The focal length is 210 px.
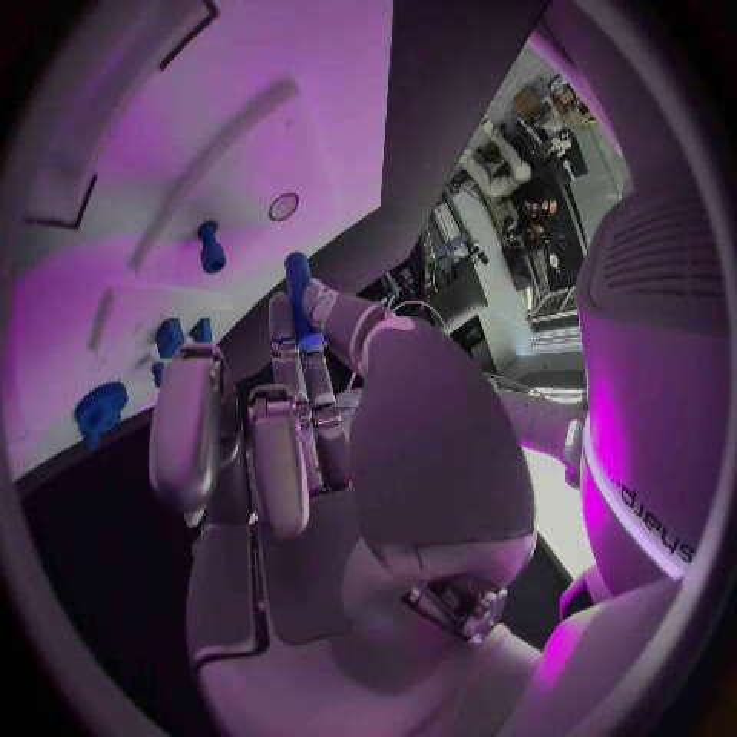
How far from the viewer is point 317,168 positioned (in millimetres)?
108

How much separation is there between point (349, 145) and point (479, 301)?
151.6 cm

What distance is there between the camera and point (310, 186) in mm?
120

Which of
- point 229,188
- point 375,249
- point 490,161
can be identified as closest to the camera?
point 229,188

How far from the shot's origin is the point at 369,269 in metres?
0.44

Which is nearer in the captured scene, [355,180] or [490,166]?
[355,180]

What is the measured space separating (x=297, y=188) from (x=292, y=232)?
0.04 metres

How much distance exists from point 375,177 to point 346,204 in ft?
0.11

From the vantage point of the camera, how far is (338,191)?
144 millimetres

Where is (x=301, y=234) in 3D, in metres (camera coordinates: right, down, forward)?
(-0.056, -0.095, 0.164)

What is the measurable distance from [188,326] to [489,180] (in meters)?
2.67

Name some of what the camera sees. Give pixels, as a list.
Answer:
- blue peg (297,284)

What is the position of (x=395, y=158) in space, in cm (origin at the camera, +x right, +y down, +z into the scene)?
(2.7, -14.7, 14.6)

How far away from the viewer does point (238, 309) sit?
204mm

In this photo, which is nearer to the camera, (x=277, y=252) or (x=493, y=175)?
(x=277, y=252)

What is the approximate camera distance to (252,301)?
0.701 ft

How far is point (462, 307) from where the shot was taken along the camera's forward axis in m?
1.38

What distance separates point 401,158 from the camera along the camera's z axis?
0.15 m
